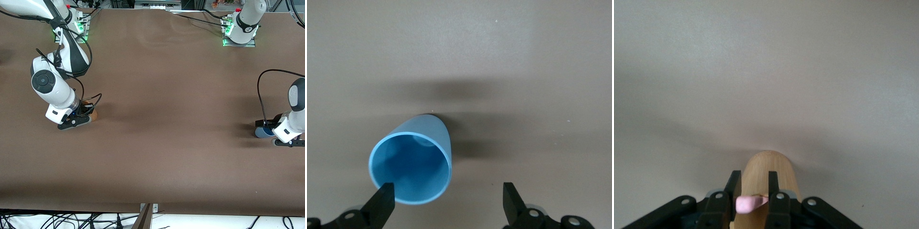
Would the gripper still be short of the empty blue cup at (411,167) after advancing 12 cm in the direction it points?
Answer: No.
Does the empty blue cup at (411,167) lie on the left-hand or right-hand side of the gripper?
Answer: Left.
